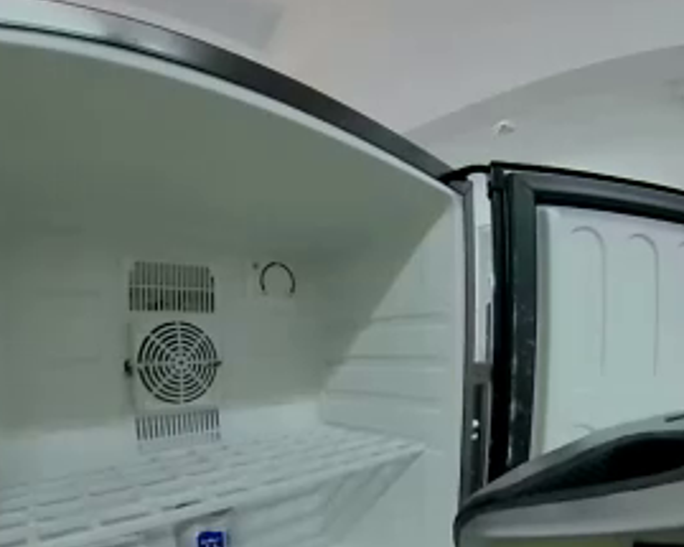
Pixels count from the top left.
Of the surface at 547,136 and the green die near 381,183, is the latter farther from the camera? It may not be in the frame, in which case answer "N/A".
N/A

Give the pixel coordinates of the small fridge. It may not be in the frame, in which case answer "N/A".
67,184

